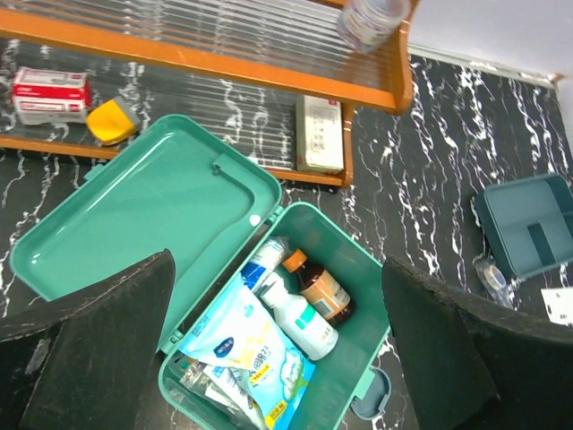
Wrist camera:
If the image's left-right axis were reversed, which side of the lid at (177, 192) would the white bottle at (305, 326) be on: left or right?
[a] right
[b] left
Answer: b
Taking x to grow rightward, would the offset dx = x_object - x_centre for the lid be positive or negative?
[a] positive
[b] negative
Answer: b
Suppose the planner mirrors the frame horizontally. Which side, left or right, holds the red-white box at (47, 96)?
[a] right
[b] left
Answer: a
